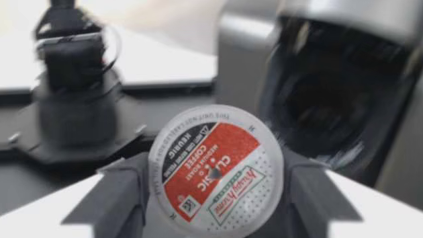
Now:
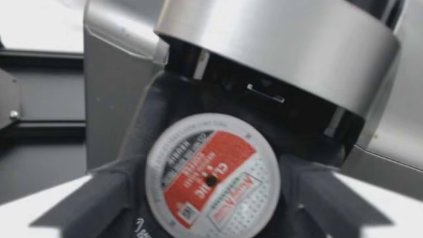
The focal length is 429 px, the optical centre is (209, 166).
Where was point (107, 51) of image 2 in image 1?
[232, 50]
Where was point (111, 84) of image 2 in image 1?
[235, 74]
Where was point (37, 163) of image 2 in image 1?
hidden
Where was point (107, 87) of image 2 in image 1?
[232, 77]
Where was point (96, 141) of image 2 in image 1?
hidden
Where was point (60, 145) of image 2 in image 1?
hidden
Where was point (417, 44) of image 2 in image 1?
out of view
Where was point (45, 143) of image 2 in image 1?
hidden
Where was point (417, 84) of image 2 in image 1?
out of view
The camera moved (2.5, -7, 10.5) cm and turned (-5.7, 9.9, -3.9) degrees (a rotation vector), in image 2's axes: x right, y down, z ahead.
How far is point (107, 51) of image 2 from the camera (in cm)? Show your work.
In image 1: (232, 50)
Lens distortion: small
Corrected for the turn = (232, 50) rotated by (5.7, -9.9, 3.9) degrees = (167, 1)
Shift in x = 167 - 107 = 60 px
Pixels from centre = 167 - 209 = -42 px
Depth = (focal length * move right - pixels from centre * move ahead) / shift = (429 * 2.5 - (-42) * 10.5) / 60 = (1072.5 - (-441)) / 60 = 1513.5 / 60 = 25.2 cm
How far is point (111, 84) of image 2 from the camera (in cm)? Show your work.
In image 1: (235, 74)
Lens distortion: small
Corrected for the turn = (235, 74) rotated by (5.7, -9.9, 3.9) degrees = (168, 27)
Shift in x = 168 - 111 = 57 px
Pixels from centre = 168 - 209 = -41 px
Depth = (focal length * move right - pixels from centre * move ahead) / shift = (429 * 2.5 - (-41) * 10.5) / 57 = (1072.5 - (-430.5)) / 57 = 1503 / 57 = 26.4 cm
